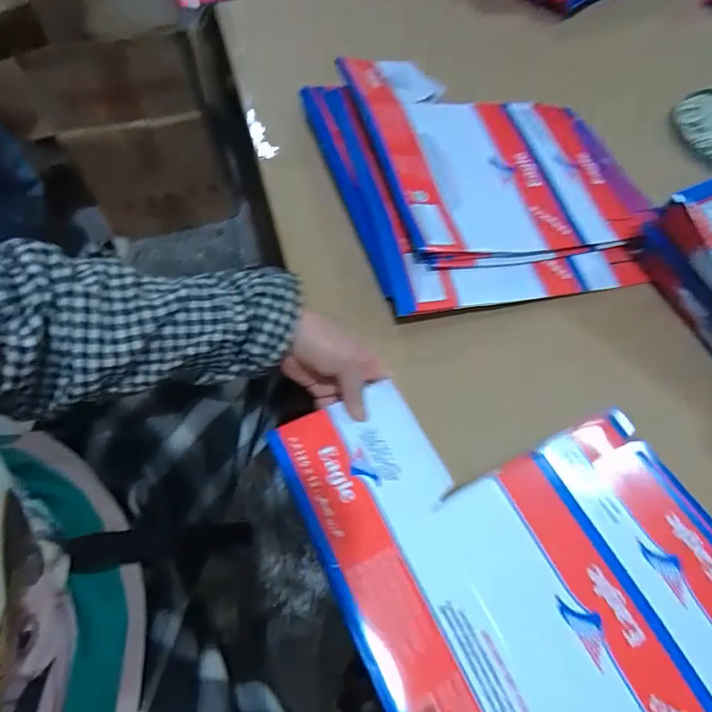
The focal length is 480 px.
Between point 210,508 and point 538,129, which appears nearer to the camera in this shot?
point 210,508

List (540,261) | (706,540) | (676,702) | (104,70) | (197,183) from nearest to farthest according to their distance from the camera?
1. (676,702)
2. (706,540)
3. (540,261)
4. (104,70)
5. (197,183)

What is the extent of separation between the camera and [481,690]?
0.317 m

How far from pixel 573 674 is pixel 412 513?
148 millimetres

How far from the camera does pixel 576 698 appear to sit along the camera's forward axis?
32.1cm

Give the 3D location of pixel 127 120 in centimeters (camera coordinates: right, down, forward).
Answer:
(-56.2, -58.1, 118.1)

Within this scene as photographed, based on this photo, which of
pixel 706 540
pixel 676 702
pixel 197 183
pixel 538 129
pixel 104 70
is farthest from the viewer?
pixel 197 183

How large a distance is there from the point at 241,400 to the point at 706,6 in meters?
0.955

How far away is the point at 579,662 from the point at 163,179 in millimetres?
1376

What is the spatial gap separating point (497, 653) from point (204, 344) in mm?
299

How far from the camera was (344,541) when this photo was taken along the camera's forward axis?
1.153 feet

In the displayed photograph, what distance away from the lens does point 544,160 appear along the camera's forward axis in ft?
1.865

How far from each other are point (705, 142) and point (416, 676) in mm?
701

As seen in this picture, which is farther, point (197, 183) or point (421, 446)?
point (197, 183)

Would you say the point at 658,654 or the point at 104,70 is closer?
the point at 658,654

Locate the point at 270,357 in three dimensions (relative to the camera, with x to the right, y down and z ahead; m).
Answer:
(-0.067, 0.001, 0.375)

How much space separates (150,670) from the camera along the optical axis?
1.164ft

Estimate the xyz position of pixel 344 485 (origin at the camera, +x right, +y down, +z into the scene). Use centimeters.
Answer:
(-0.9, 10.1, 37.4)

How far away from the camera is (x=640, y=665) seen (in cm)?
33.6

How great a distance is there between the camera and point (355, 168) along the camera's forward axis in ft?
1.829

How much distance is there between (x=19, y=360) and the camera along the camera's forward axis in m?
0.289

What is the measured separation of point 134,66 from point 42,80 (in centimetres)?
21.1

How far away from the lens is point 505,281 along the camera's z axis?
1.649ft
